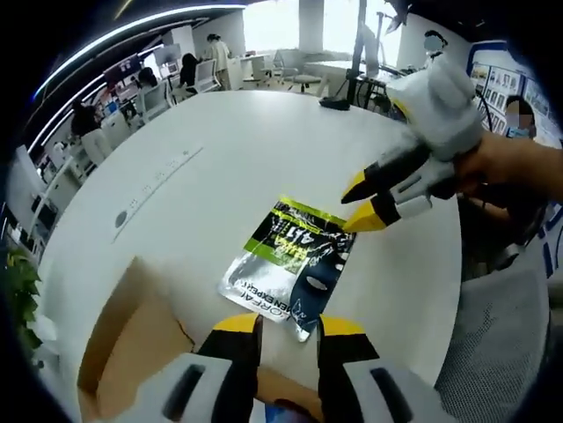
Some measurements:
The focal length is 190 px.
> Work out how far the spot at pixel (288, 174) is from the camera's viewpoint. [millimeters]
Around 302 mm.
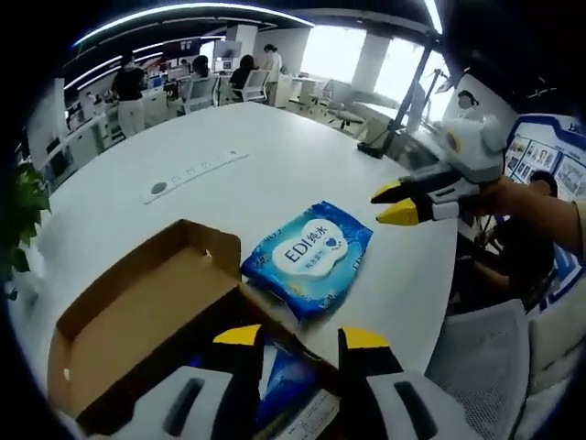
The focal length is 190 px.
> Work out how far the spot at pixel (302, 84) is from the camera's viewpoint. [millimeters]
Around 3183 mm.
